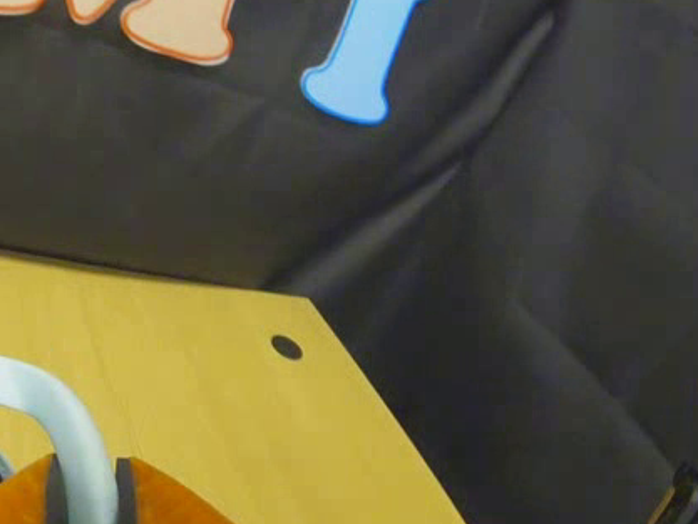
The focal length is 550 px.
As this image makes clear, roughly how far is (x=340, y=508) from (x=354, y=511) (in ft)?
0.066

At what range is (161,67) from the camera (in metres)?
0.522

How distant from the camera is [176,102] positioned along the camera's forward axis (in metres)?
0.564

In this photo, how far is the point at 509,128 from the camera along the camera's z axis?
98.0 cm

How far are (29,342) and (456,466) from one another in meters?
0.891

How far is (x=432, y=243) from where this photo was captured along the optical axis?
0.995 meters

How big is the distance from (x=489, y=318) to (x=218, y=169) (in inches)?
25.54

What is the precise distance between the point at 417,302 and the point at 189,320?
499 mm

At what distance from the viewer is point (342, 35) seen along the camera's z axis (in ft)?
2.129

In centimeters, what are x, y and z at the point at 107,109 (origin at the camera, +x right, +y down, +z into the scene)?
(-25.1, -19.2, 51.6)

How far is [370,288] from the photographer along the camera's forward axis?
38.52 inches

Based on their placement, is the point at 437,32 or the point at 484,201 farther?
the point at 484,201

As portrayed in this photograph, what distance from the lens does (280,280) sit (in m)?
0.891

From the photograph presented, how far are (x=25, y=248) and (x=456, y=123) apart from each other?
728 millimetres

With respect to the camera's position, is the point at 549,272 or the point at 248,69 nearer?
the point at 248,69

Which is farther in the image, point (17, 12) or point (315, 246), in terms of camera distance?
point (315, 246)

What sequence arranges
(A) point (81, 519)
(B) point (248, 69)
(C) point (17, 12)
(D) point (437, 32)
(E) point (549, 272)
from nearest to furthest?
(A) point (81, 519)
(C) point (17, 12)
(B) point (248, 69)
(D) point (437, 32)
(E) point (549, 272)

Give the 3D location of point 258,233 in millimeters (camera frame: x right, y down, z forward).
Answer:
(-134, -48, 786)

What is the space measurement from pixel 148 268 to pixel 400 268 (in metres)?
0.468

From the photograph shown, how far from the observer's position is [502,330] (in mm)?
1029

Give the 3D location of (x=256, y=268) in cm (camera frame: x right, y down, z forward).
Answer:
(-14.6, 1.2, 84.0)

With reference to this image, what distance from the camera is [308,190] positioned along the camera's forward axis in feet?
2.581

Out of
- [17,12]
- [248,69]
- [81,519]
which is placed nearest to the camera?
[81,519]
